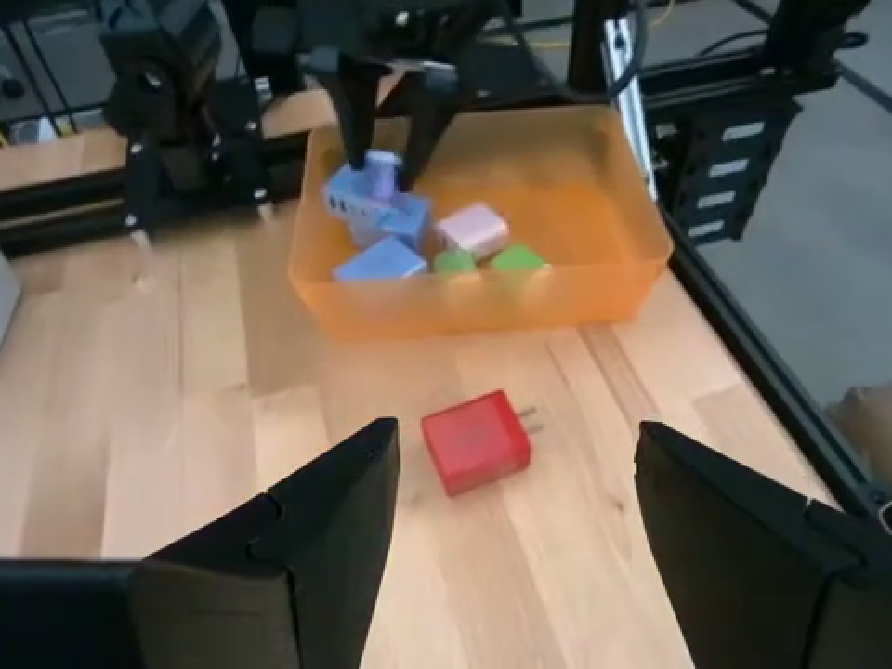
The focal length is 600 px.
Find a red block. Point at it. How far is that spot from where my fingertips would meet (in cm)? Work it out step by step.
Where the fingertips would meet: pixel (514, 446), depth ~ 11.0 cm
Red block: pixel (476, 437), depth ~ 35.8 cm
Ahead = object depth - fingertip depth = 35.8 - 11.0 = 24.8 cm
Right of the fingertips ~ 0.0 cm
Down from the fingertips ~ 3.8 cm
Total distance = sqrt(ahead**2 + right**2 + down**2) = sqrt(24.8**2 + 0.0**2 + 3.8**2) = 25.1 cm
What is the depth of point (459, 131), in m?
0.52
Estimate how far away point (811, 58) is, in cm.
59.4
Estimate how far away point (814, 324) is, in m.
1.51
